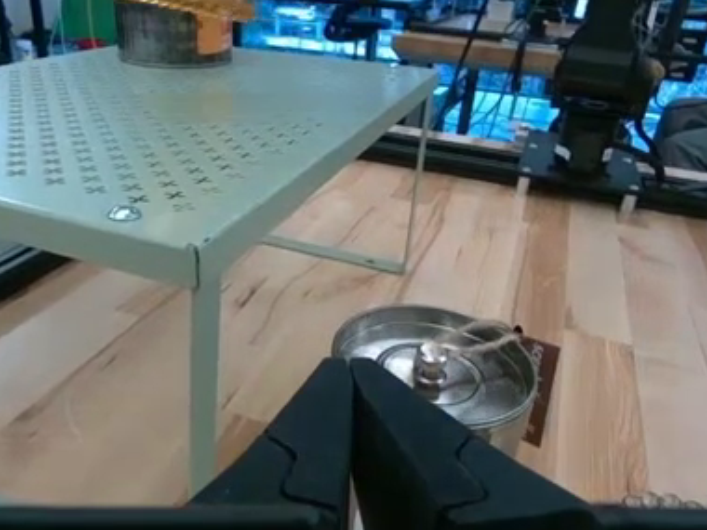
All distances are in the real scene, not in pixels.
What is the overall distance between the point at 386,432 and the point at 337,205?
0.526m

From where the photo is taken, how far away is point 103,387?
32.1cm

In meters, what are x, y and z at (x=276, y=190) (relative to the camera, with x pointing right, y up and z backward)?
(-0.025, 0.023, -0.189)

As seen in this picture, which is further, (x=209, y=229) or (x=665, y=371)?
(x=665, y=371)

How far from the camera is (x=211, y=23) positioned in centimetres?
36.6

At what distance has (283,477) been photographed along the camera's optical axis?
62 mm

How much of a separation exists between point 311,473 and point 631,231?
60.7 cm

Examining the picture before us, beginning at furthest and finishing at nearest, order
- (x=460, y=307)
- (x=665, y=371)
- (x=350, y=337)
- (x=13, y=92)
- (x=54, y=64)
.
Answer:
1. (x=460, y=307)
2. (x=665, y=371)
3. (x=54, y=64)
4. (x=13, y=92)
5. (x=350, y=337)

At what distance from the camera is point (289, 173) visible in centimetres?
20.5

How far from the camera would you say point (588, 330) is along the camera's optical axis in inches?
16.96

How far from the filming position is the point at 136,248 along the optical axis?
0.147 metres

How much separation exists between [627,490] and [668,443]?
0.050 m

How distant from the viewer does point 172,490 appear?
0.264 meters

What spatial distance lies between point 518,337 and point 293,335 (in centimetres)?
17.7

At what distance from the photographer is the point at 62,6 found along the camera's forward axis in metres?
3.468

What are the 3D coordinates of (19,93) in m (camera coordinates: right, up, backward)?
(-0.160, 0.082, -0.276)

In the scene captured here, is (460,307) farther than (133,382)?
Yes

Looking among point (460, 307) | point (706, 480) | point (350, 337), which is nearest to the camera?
point (350, 337)

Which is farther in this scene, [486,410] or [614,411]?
[614,411]

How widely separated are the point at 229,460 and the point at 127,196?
0.161 meters

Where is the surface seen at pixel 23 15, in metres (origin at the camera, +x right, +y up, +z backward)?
(-1.847, 1.396, -3.228)

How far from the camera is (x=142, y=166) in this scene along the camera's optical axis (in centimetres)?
19.7
